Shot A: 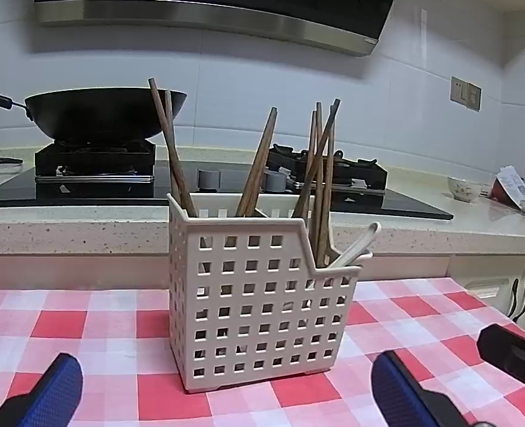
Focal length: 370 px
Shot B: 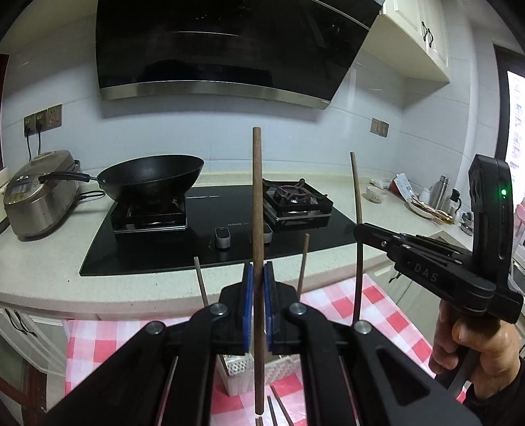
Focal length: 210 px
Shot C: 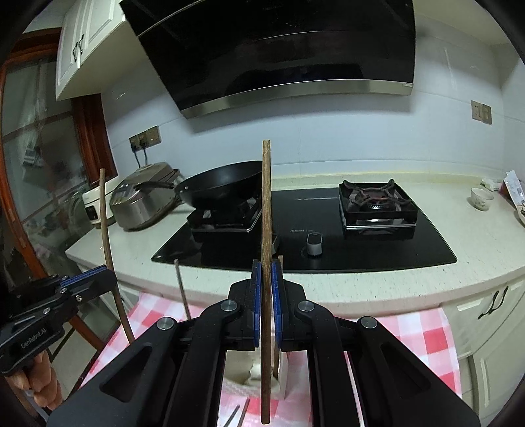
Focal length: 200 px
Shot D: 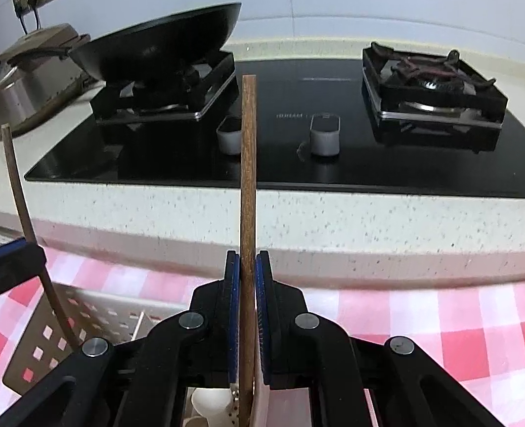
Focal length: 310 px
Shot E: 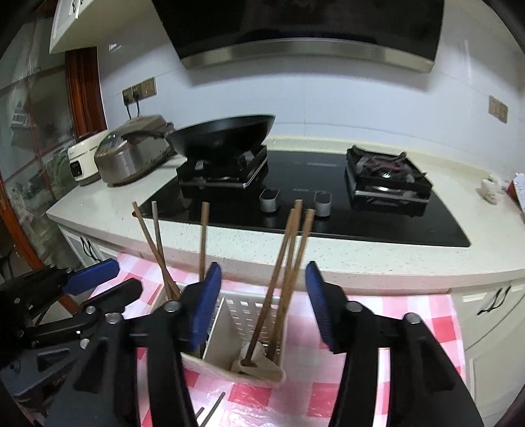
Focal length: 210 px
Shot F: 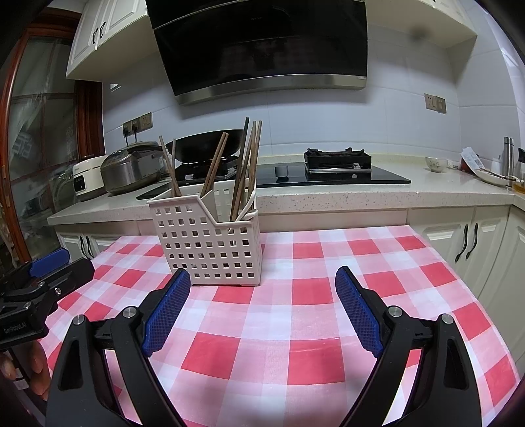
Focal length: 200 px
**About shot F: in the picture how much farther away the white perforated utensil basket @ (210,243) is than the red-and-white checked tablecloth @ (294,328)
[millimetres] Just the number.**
62

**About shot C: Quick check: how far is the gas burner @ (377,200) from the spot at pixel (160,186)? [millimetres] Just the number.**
688

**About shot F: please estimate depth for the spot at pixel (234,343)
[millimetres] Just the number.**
196

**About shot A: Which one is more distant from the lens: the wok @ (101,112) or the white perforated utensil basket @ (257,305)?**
wok

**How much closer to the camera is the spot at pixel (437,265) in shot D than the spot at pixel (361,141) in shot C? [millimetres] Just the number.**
472

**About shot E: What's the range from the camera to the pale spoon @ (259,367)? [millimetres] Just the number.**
169

